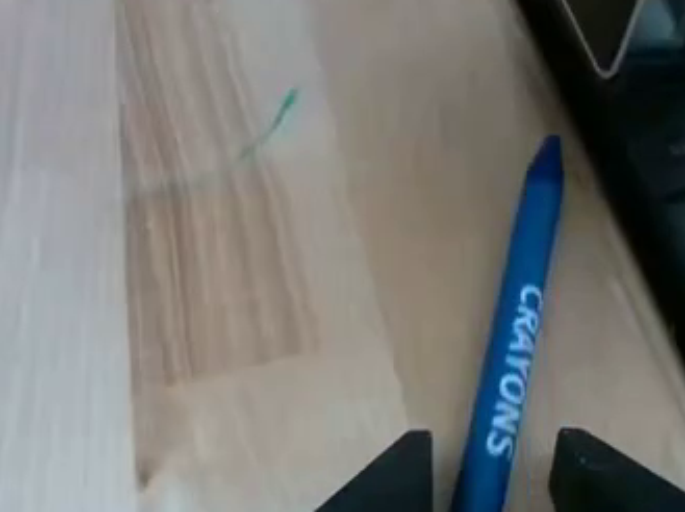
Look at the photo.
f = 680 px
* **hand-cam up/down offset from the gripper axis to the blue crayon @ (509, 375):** Up: 0.5 inches
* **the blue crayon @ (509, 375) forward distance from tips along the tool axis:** 0.4 inches
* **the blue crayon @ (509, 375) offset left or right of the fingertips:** Right: 0.1 inches
